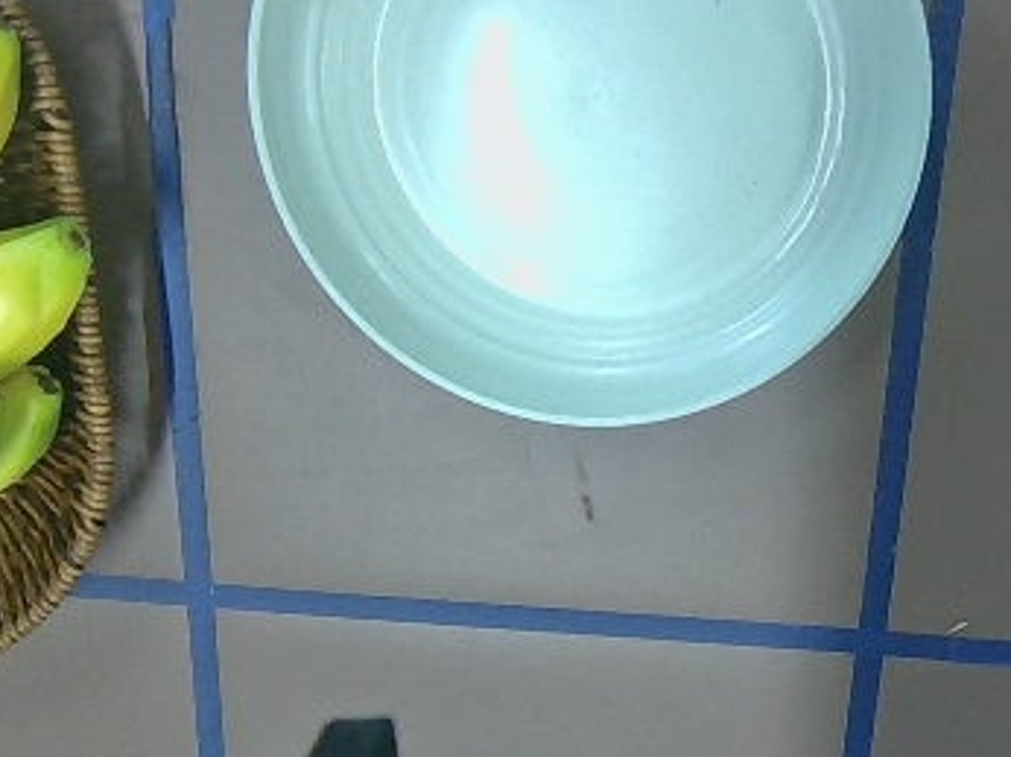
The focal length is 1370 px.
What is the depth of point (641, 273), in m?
0.426
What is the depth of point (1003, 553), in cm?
46.5
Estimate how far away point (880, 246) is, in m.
0.405
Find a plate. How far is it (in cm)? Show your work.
Pixel: (591, 86)
Opposite edges: (249, 78), (927, 78)
Apparent span = 927 - 249 = 678 px
Actual span ~ 19.5 cm
Distance from the camera = focal length * actual span / apparent span = 1370 * 19.5 / 678 = 39.4 cm
